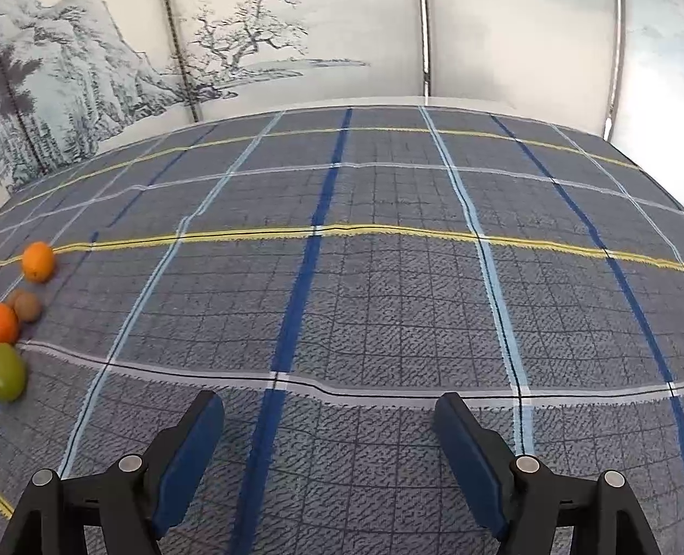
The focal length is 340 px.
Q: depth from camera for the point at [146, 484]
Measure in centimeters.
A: 5.9cm.
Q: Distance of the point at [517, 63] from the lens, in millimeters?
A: 525mm.
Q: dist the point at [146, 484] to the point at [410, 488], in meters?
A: 0.087m.
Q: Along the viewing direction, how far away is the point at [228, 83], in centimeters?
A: 58.7cm.
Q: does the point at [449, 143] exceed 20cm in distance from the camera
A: Yes.
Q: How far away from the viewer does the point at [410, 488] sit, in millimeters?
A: 99mm.
